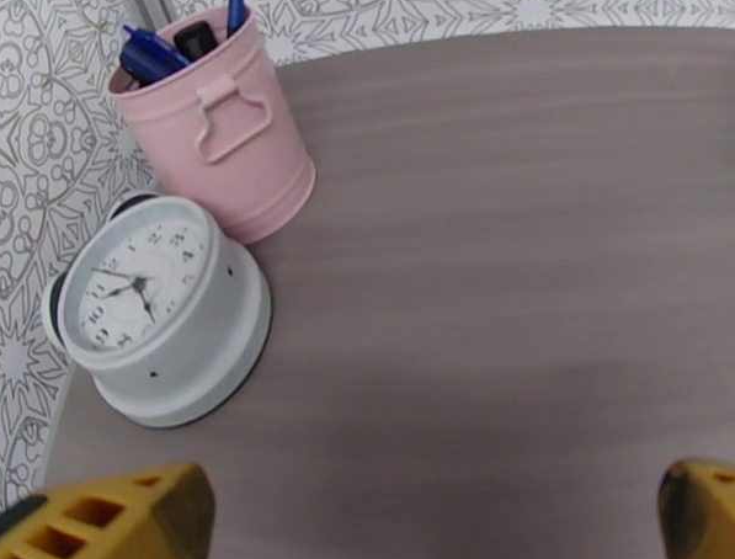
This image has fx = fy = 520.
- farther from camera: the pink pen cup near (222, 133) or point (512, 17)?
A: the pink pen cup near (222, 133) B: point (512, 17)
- B
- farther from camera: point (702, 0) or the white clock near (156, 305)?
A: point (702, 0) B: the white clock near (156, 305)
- A
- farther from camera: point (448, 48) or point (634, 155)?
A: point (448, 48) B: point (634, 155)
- A
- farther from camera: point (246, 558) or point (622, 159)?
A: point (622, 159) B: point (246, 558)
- A
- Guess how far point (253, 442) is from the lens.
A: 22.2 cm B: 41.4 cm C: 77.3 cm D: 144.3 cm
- A
